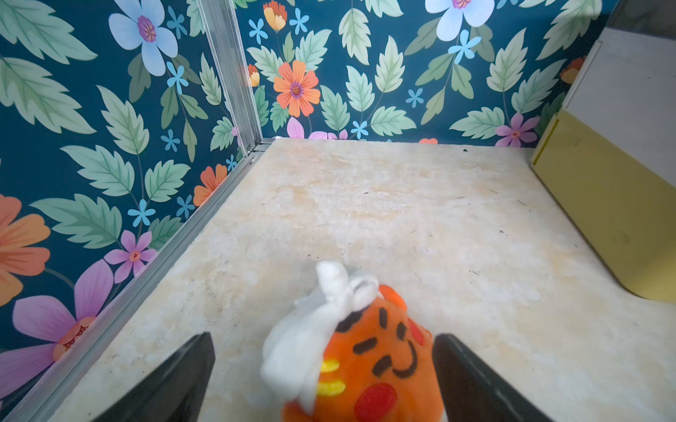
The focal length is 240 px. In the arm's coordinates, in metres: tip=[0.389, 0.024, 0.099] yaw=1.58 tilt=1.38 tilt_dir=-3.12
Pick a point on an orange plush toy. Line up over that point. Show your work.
Orange plush toy: pixel (373, 357)
Spot straight below the gripper: (332, 379)
Error right in the picture ≈ 0.022 m
Error up in the picture ≈ 0.009 m
Picture right, in the arm's axes = (cos(yaw), sin(yaw)) = (cos(1.58), sin(1.58)) = (-0.009, 1.000)
Picture up, in the arm's axes = (-sin(yaw), cos(yaw)) = (-1.000, -0.009)
Move = error right * picture right + error up * picture up = 0.022 * (-0.009, 1.000) + 0.009 * (-1.000, -0.009) = (-0.009, 0.022) m
Goal = tip + move = (0.389, 0.024) + (-0.009, 0.022) = (0.380, 0.046) m
Distance to move = sqrt((-0.009)^2 + 0.022^2) = 0.024 m
Lined up already (within 0.02 m)? 0.024 >= 0.02, so no
